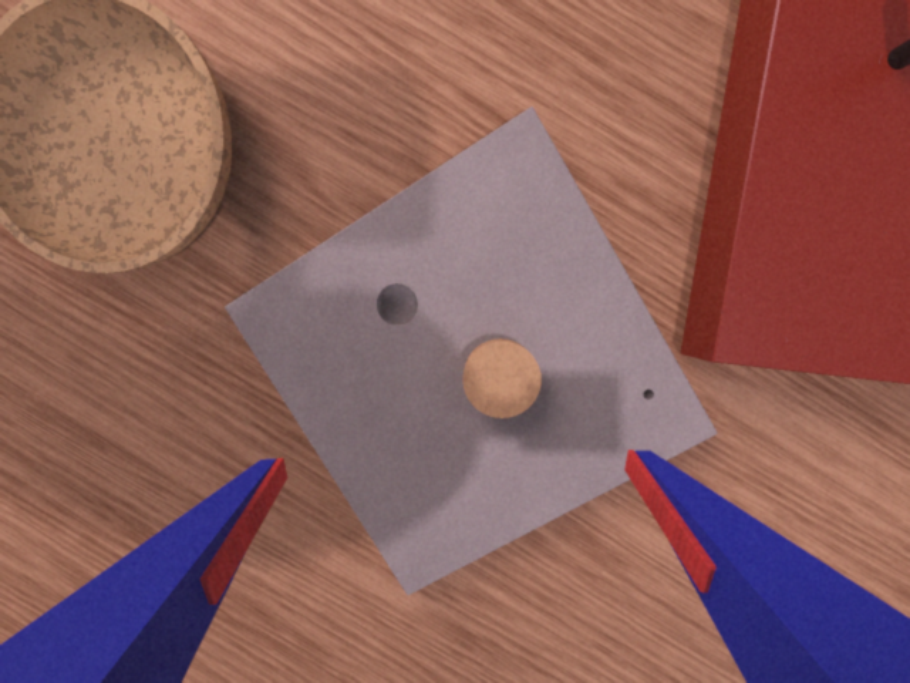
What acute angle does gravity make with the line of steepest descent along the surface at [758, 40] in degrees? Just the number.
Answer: 0
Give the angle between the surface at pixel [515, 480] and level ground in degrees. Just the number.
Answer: 0
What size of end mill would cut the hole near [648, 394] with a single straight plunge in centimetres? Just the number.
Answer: 0.4
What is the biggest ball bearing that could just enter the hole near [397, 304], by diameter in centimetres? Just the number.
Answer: 1.6
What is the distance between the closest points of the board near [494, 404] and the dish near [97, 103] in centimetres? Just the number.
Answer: 2.6
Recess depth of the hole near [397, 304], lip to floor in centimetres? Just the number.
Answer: 0.6
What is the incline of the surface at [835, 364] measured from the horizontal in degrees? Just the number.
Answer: 0
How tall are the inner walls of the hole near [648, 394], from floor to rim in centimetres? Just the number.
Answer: 0.7
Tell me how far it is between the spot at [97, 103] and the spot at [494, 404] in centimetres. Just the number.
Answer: 19.6
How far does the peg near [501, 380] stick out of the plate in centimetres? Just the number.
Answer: 0.9
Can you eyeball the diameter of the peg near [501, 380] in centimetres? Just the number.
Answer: 2.9
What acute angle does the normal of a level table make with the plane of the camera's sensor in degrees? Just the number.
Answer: 83
